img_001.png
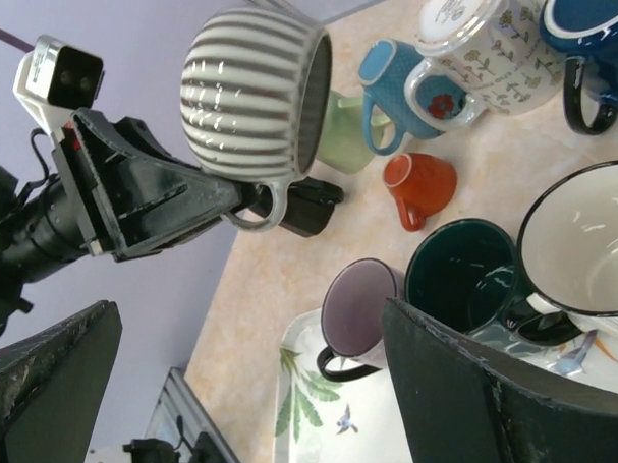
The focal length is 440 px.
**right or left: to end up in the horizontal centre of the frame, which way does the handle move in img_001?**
left

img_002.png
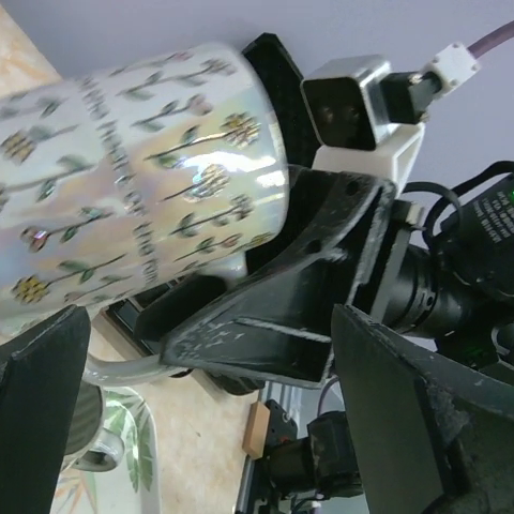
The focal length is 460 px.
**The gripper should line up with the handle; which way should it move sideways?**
left

